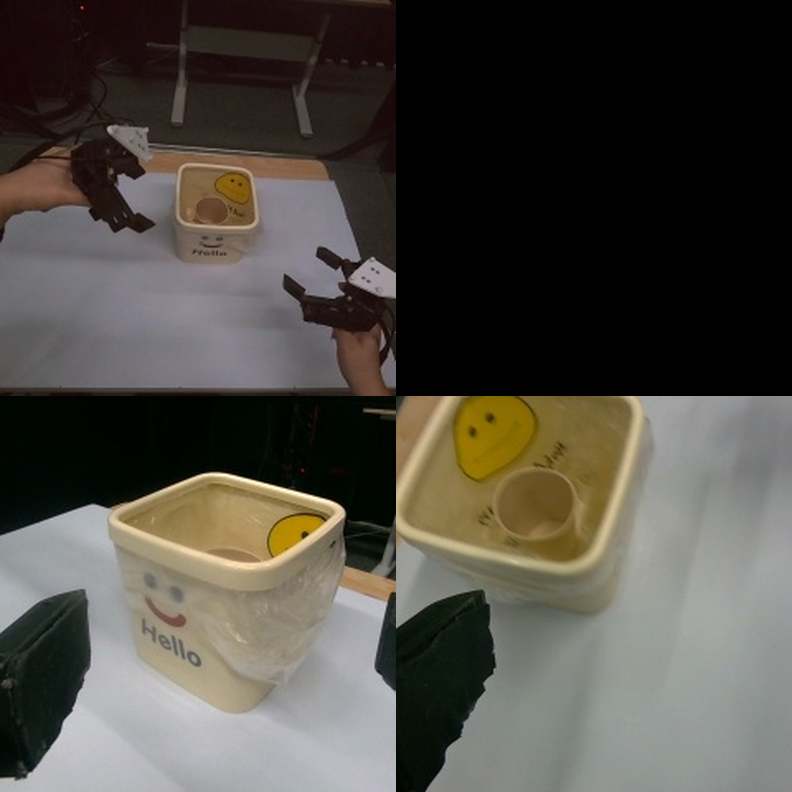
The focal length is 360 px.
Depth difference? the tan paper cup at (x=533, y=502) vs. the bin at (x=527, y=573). 118 mm
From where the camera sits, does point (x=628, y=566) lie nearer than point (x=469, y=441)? no
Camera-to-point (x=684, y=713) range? 338 mm
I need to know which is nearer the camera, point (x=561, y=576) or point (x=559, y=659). point (x=561, y=576)
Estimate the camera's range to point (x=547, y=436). 343 mm
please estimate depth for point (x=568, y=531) 315 mm
